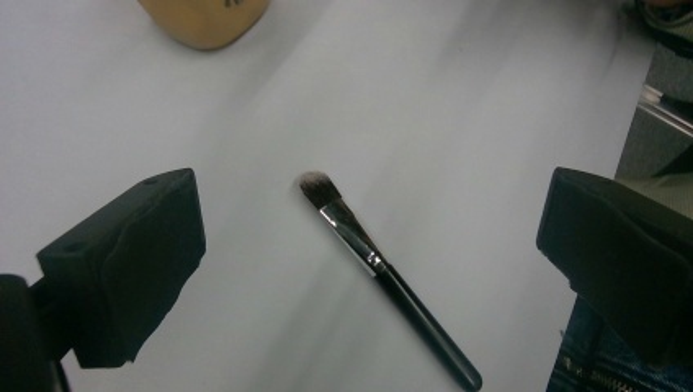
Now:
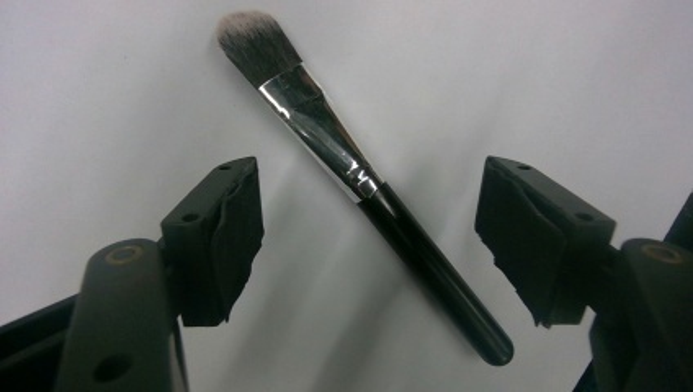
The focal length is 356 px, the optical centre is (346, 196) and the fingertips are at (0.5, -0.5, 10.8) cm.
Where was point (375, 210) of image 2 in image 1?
[386, 282]
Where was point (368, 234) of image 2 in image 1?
[380, 298]
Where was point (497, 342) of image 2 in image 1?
[469, 373]
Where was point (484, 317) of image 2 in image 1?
[458, 355]
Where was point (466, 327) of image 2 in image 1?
[446, 361]
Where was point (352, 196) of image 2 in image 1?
[371, 272]
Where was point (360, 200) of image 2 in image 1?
[376, 274]
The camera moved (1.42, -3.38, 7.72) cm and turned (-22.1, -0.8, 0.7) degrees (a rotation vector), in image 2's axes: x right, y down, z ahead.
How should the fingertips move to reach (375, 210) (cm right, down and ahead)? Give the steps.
Match in image 1: (386, 282)
Lens distortion: small
Corrected for the turn = (386, 282) rotated by (22.1, 0.8, -0.7) degrees = (391, 142)
Disparity in y = 142 - 210 = -68 px
Pixels from centre = 142 - 196 = -54 px
Depth = (focal length * move down - pixels from centre * move ahead) / disparity = (356 * (-3.38) - (-54) * 7.72) / (-68) = (-1203.28 - (-416.88)) / (-68) = -786.4 / (-68) = 11.6 cm
Right of the camera = (x - centre x) * depth / focal length = (375 - 346) * 11.6 / 356 = 0.9 cm
Down from the camera = (y - centre y) * depth / focal length = (210 - 196) * 11.6 / 356 = 0.5 cm
Offset = (right, down, depth) - fingertips = (0.9, 0.5, 11.6) - (0.5, -0.5, 10.8) = (0.4, 1.0, 0.8) cm
Between the fingers? maybe
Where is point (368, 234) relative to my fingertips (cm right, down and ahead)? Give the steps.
Match in image 1: (380, 298)
Lens distortion: small
Corrected for the turn = (380, 298) rotated by (22.1, 0.8, -0.7) degrees = (384, 157)
Disparity in y = 157 - 234 = -77 px
Pixels from centre = 157 - 196 = -39 px
Depth = (focal length * move down - pixels from centre * move ahead) / disparity = (356 * (-3.38) - (-39) * 7.72) / (-77) = (-1203.28 - (-301.08)) / (-77) = -902.2 / (-77) = 11.7 cm
Right of the camera = (x - centre x) * depth / focal length = (368 - 346) * 11.7 / 356 = 0.7 cm
Down from the camera = (y - centre y) * depth / focal length = (234 - 196) * 11.7 / 356 = 1.2 cm
Offset = (right, down, depth) - fingertips = (0.7, 1.2, 11.7) - (0.5, -0.5, 10.8) = (0.2, 1.7, 0.9) cm
Between the fingers? no
